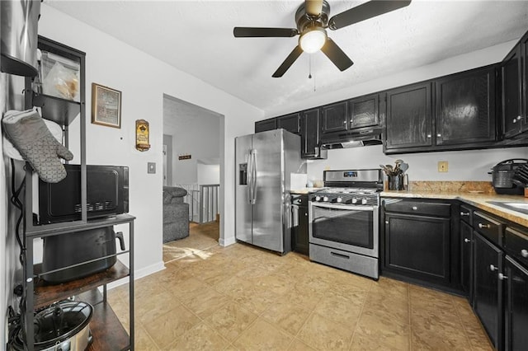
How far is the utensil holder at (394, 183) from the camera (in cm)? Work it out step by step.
Edge pixels: (388, 182), (403, 182)
True size ≈ 19.0 cm
Apparent size = 403 − 388 = 15 px
Focal length ≈ 200 px
Distance = focal length × true size / apparent size = 200 × 19.0 / 15 = 253.3 cm
